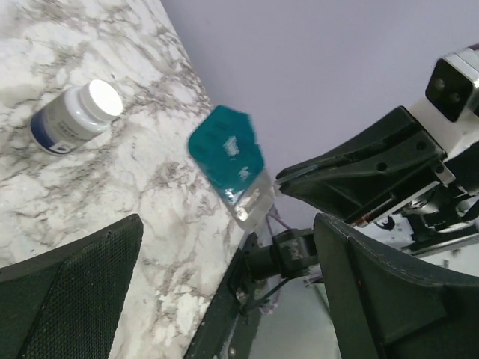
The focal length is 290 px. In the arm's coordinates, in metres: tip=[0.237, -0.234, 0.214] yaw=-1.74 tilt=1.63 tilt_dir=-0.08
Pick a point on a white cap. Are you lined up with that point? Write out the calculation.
White cap: pixel (100, 99)
Spot straight below the gripper: (6, 310)
Error right in the image: about -0.052 m (measured parallel to the ground, though from here the point appears right of the landing spot)
Error up in the image: about 0.157 m
Image right, in the arm's axes = (cos(yaw), sin(yaw)) = (cos(-1.74), sin(-1.74)) = (-0.168, -0.986)
Image up, in the arm's axes = (-sin(yaw), cos(yaw)) = (0.986, -0.168)
Move = error right * image right + error up * image up = -0.052 * (-0.168, -0.986) + 0.157 * (0.986, -0.168) = (0.164, 0.025) m
New position = tip + move = (0.237, -0.234) + (0.164, 0.025) = (0.401, -0.209) m
Length of the move = sqrt(0.164^2 + 0.025^2) = 0.166 m
Lined up (within 0.02 m)? 0.166 >= 0.02, so no
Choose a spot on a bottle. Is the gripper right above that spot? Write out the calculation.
Bottle: pixel (84, 111)
Spot straight below the gripper: (6, 310)
Error right in the image: about -0.053 m (measured parallel to the ground, though from here the point appears right of the landing spot)
Error up in the image: about 0.148 m
Image right, in the arm's axes = (cos(yaw), sin(yaw)) = (cos(-1.74), sin(-1.74)) = (-0.168, -0.986)
Image up, in the arm's axes = (-sin(yaw), cos(yaw)) = (0.986, -0.168)
Move = error right * image right + error up * image up = -0.053 * (-0.168, -0.986) + 0.148 * (0.986, -0.168) = (0.155, 0.027) m
New position = tip + move = (0.237, -0.234) + (0.155, 0.027) = (0.392, -0.207) m
Length of the move = sqrt(0.155^2 + 0.027^2) = 0.157 m
Lined up (within 0.02 m)? 0.157 >= 0.02, so no
